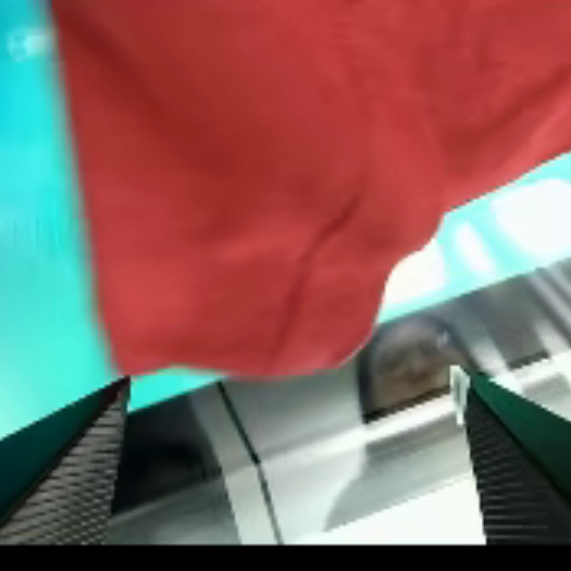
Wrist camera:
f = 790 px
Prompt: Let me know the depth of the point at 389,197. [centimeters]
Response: 23.0 cm.

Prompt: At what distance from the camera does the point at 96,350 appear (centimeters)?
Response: 24.4 cm.

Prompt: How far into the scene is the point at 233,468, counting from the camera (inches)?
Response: 11.6 in.

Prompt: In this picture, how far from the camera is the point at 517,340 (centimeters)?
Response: 29.0 cm.

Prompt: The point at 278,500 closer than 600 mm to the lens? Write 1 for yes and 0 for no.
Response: 1

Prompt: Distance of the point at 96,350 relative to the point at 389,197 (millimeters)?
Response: 102 mm.

